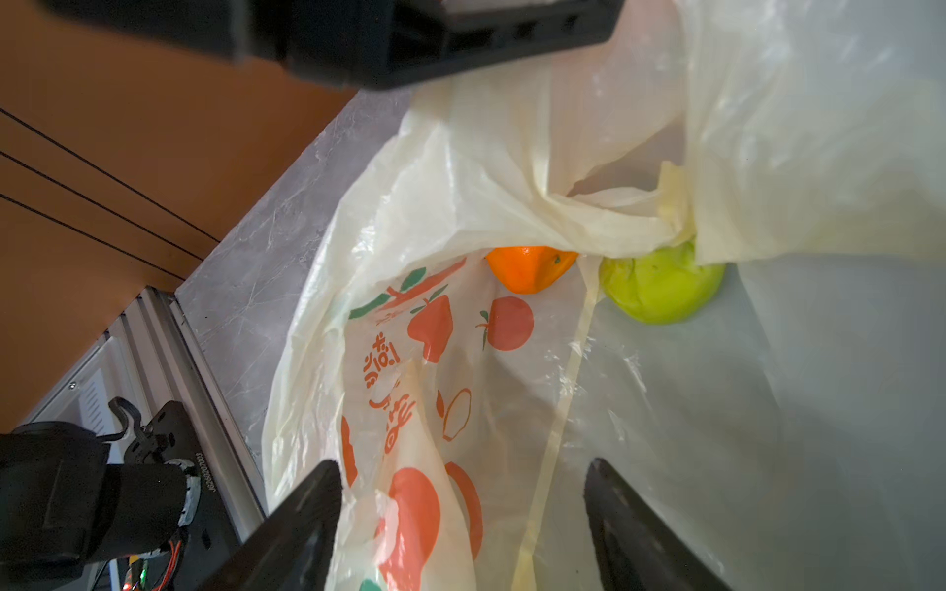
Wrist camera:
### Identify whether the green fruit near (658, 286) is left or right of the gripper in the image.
right

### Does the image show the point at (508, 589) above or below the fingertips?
below

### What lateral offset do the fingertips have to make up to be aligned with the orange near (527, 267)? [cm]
4.4 right

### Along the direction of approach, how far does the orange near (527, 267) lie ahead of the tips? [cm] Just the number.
15.3

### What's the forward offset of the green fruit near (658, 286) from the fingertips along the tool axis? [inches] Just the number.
5.1

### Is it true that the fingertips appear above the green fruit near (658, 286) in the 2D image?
no

